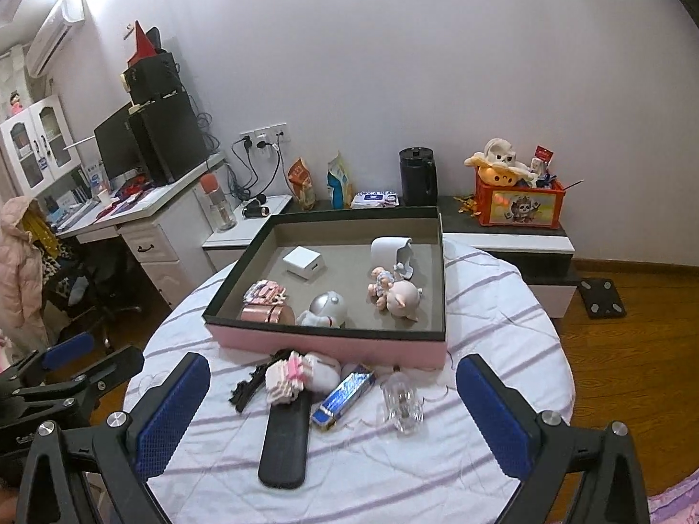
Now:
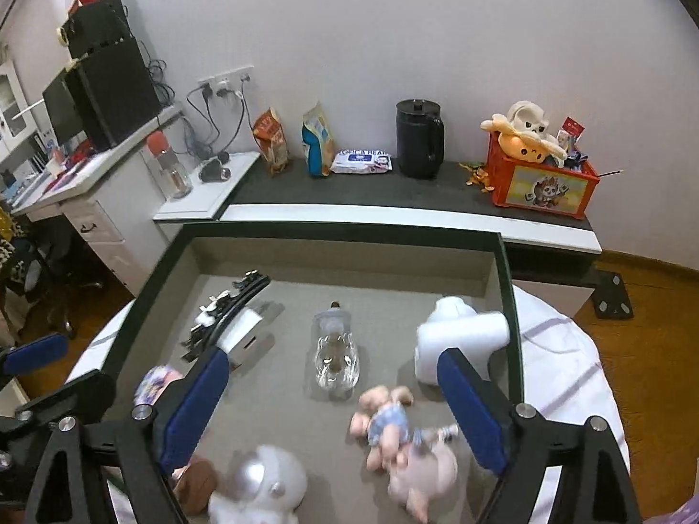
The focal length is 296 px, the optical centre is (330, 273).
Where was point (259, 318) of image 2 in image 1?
[319, 254]
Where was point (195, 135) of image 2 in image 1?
[236, 180]
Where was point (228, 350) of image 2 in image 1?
[302, 268]
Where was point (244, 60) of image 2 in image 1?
[279, 117]
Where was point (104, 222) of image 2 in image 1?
[162, 243]
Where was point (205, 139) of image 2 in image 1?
[245, 184]
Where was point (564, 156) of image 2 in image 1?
[533, 178]
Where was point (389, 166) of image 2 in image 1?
[397, 203]
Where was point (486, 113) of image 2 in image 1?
[470, 154]
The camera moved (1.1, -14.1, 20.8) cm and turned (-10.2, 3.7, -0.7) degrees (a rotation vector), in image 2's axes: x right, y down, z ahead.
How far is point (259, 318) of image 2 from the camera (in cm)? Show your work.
Same point in image 1: (319, 254)
Lens distortion: small
Corrected for the turn = (319, 254) rotated by (10.2, -3.7, 0.7) degrees = (300, 199)
Disparity in y = 199 - 318 = -119 px
Pixels from centre = 199 - 273 = -74 px
Depth = (focal length × move down - pixels from centre × move ahead) / disparity = (296 × (-14.1) - (-74) × 20.8) / (-119) = (-4173.6 - (-1539.2)) / (-119) = -2634.4 / (-119) = 22.1 cm
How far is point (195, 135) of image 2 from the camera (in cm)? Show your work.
Same point in image 1: (236, 180)
Lens distortion: too large to triangulate
Depth by eye ≈ 105.4 cm
